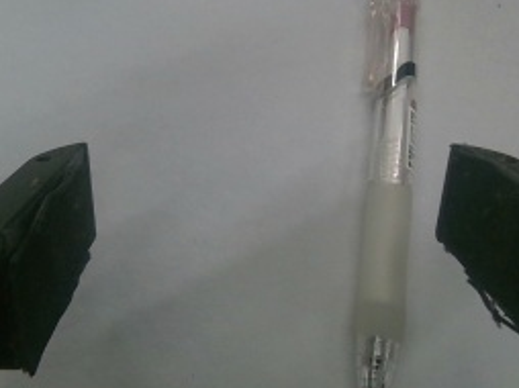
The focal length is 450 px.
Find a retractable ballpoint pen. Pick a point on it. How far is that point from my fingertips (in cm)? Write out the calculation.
Where the fingertips would meet: pixel (258, 190), depth ~ 11.4 cm
Retractable ballpoint pen: pixel (393, 3), depth ~ 15.6 cm
Forward = object depth - fingertip depth = 15.6 - 11.4 = 4.2 cm
Right of the fingertips ~ 5.1 cm
Down from the fingertips ~ -6.4 cm
Total distance = sqrt(forward**2 + right**2 + down**2) = sqrt(4.2**2 + 5.1**2 + (-6.4)**2) = 9.2 cm
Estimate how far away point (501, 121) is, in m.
0.138
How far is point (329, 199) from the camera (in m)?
0.122
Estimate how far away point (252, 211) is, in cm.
12.0
